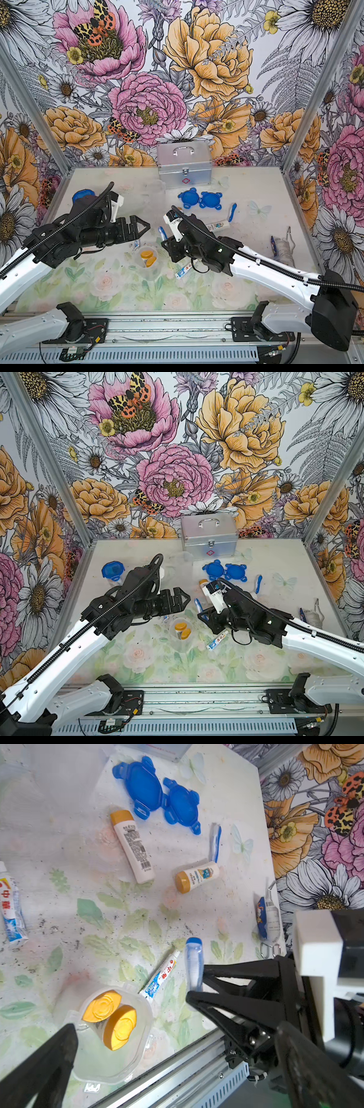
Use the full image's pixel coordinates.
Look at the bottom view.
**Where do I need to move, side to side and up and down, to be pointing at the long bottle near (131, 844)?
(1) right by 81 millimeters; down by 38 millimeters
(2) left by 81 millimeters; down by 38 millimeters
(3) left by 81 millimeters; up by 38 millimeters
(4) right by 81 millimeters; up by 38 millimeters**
3

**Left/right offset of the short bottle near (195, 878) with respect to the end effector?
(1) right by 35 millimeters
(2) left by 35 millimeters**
1

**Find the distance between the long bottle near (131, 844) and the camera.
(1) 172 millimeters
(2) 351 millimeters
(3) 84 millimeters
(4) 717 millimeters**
2

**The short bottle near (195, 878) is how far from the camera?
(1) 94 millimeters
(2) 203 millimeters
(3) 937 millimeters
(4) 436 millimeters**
4

